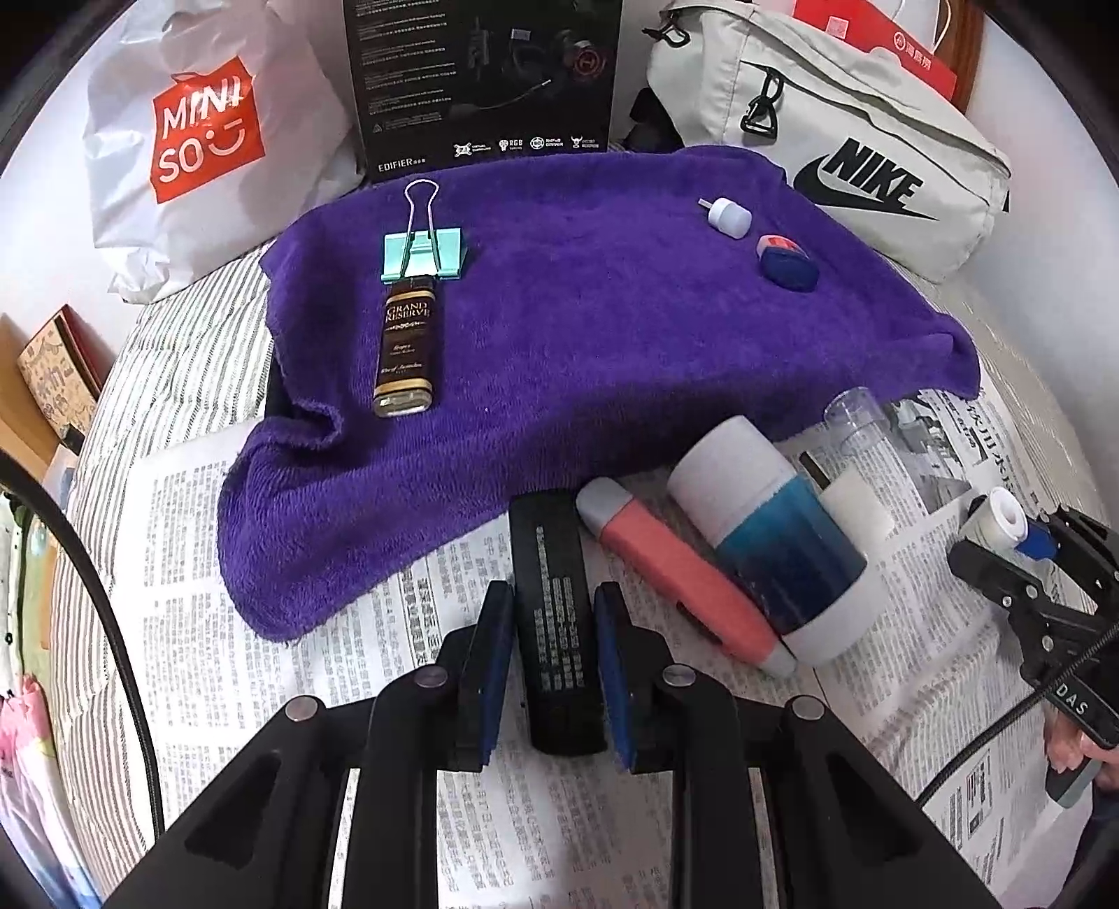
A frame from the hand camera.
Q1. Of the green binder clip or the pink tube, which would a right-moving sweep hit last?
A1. the pink tube

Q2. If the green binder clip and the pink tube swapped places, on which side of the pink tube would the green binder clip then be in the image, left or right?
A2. right

